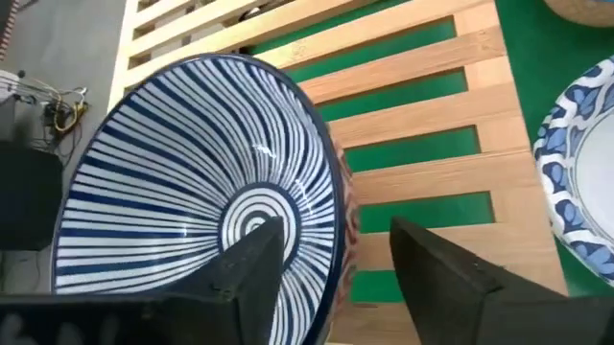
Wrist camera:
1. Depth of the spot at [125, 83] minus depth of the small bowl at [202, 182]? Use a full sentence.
How much farther the spot at [125, 83] is than the small bowl at [202, 182] from the camera: 6.8 cm.
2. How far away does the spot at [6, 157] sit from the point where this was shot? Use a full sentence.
Seen from the camera, the spot at [6, 157] lies at a depth of 177.8 cm.
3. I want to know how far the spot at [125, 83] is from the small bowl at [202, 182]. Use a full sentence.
A straight line from the spot at [125, 83] to the small bowl at [202, 182] would be 12.2 cm long.
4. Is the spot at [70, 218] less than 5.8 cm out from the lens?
No.
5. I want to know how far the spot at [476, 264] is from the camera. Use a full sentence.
The range from the camera to the spot at [476, 264] is 7.0 cm.
